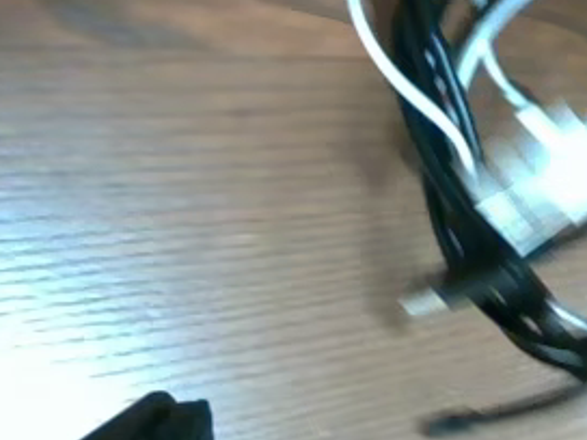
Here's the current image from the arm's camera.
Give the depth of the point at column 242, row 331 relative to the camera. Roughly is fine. 22 cm
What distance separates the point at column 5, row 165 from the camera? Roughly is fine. 18 cm
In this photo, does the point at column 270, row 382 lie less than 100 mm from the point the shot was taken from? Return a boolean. false
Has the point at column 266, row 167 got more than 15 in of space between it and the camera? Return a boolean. false
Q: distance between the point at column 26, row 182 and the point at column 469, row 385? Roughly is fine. 17 cm
